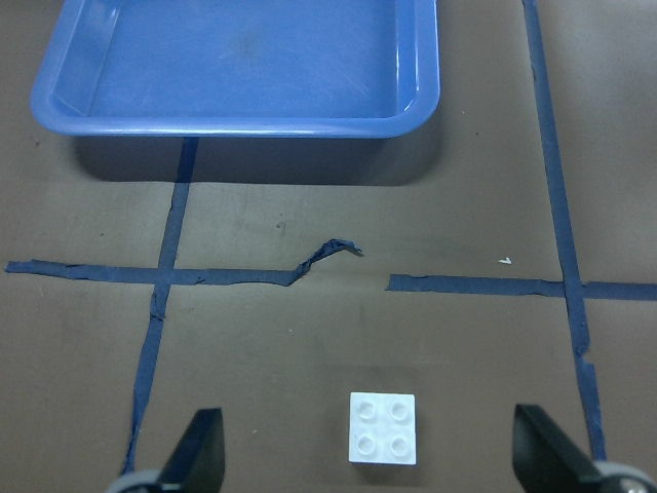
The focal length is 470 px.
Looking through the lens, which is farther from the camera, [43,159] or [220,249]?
[43,159]

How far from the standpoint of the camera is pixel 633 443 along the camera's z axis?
238 mm

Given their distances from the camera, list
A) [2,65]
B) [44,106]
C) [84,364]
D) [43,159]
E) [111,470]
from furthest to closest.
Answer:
[2,65]
[43,159]
[44,106]
[84,364]
[111,470]

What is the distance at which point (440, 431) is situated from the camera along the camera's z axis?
24.5 centimetres

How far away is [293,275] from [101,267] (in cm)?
11.9

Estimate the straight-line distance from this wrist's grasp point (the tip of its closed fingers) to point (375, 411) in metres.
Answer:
0.074

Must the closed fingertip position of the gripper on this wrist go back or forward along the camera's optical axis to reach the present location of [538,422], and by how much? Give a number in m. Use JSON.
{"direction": "back", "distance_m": 0.028}

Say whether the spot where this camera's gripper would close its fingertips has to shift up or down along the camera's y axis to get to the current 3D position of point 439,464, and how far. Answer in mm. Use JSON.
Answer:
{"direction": "down", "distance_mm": 52}

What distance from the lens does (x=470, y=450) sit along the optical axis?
0.792ft

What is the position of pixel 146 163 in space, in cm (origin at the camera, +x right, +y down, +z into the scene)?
(-12.7, -5.3, 31.9)

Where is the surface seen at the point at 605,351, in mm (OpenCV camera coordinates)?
(147, 59, 257)

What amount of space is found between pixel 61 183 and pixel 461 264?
0.871 feet

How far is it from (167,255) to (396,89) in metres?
0.189

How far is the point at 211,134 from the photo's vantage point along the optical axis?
28.6 cm

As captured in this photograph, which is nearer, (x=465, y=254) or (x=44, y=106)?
(x=465, y=254)

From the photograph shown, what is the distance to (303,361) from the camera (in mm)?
263

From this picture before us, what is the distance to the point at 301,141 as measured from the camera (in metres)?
0.319

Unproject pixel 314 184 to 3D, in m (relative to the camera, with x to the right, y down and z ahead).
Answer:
(-0.013, -0.038, 0.306)

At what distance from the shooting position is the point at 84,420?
257 mm

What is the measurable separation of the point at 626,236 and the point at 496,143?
9.6 cm

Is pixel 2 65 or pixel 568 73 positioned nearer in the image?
pixel 568 73

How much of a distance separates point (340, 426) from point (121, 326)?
139mm

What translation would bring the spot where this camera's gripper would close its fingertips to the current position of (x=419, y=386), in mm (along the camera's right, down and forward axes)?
(35, 17, 95)

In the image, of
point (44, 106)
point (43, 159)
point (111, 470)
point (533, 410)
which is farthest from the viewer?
point (43, 159)

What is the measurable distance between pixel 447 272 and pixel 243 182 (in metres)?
0.141

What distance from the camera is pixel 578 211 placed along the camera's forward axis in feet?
0.950

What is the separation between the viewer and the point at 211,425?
133 mm
